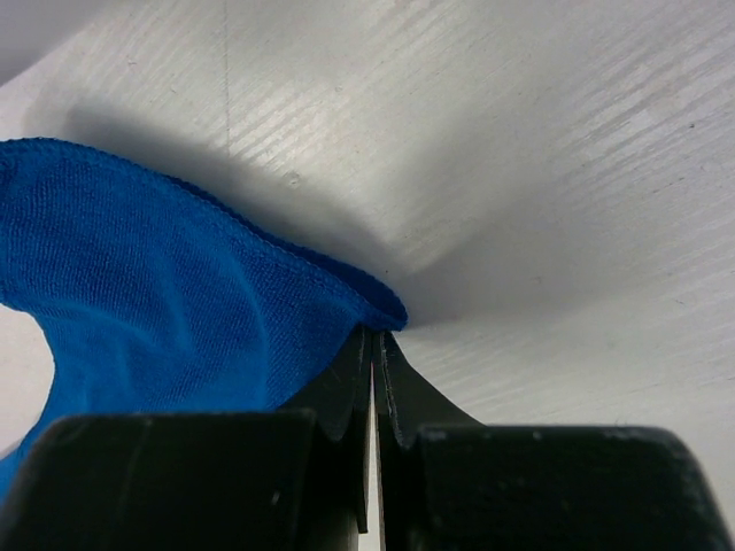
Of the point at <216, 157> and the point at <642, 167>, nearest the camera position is the point at <642, 167>.
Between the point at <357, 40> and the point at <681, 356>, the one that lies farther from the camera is the point at <681, 356>.
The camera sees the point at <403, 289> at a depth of 14.4 centimetres.
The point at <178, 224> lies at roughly 14.4 centimetres from the camera.
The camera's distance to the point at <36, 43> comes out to 12.9 centimetres.
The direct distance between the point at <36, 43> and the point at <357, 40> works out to 9.7 centimetres.
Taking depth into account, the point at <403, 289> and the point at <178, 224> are 7.5 centimetres apart.
